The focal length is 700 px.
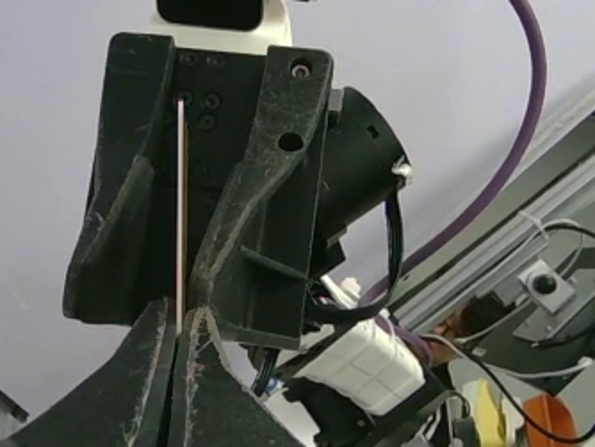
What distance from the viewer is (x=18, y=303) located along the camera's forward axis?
731 millimetres

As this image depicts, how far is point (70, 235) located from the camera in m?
0.723

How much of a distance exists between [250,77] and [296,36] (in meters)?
0.512

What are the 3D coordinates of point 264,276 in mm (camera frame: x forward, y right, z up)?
(224, -11, -17)

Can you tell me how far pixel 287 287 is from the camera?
0.742ft

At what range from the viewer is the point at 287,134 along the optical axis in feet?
0.726

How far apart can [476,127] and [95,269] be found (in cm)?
73.3

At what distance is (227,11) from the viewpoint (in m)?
0.266

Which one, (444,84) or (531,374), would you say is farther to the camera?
(444,84)

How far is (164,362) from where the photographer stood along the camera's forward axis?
0.105 metres

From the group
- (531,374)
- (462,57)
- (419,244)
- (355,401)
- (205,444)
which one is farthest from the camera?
(419,244)

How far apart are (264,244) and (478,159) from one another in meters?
0.682

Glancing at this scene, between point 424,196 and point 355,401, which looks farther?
point 424,196

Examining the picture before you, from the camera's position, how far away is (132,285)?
21.2cm

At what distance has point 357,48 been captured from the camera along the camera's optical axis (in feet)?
2.504

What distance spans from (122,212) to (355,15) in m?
0.608

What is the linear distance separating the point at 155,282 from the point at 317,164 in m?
0.067

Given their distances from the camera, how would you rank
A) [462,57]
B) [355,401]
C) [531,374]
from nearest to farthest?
[355,401]
[531,374]
[462,57]

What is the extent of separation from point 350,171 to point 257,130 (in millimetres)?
105

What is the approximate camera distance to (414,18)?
77.4 cm

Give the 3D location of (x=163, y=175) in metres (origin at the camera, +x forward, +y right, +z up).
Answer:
(0.236, -0.046, 0.016)

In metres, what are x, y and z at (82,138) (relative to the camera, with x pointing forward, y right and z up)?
(0.690, -0.217, 0.087)

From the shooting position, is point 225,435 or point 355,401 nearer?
point 225,435
